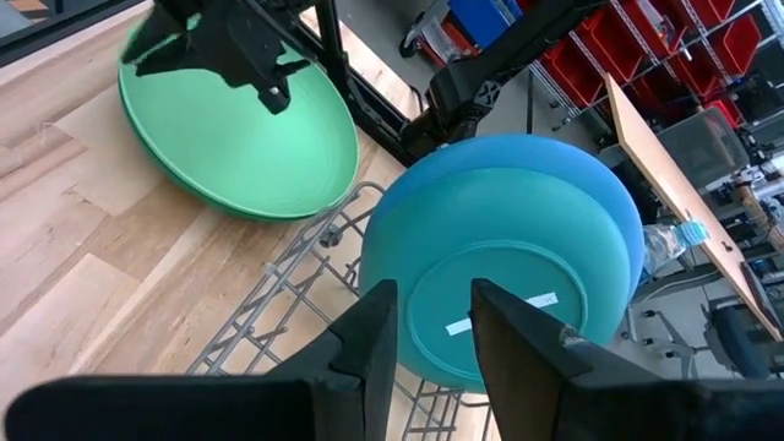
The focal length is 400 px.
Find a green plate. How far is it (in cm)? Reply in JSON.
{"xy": [265, 163], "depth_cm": 43.5}
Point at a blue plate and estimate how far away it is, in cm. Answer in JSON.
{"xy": [529, 152], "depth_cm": 31.4}
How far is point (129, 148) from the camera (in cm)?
35.6
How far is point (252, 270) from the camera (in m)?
0.386
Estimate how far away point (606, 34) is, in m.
3.061
